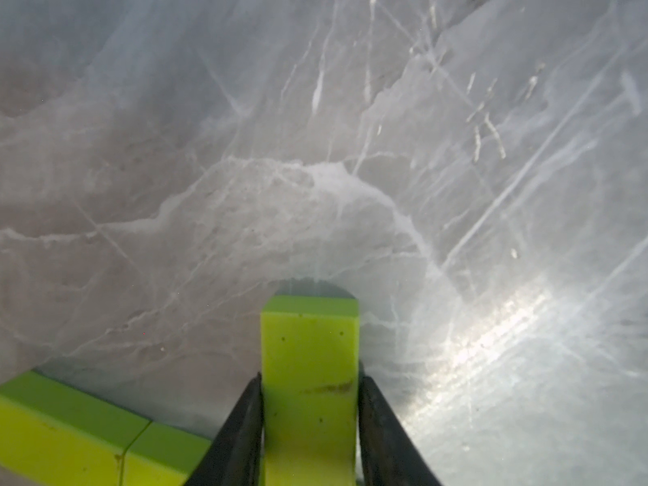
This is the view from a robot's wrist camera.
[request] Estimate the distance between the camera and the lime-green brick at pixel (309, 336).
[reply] Maybe 0.082 m.
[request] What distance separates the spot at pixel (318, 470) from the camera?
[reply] I'd estimate 0.088 m.
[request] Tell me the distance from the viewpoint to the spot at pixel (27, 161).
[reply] Depth: 0.098 m.
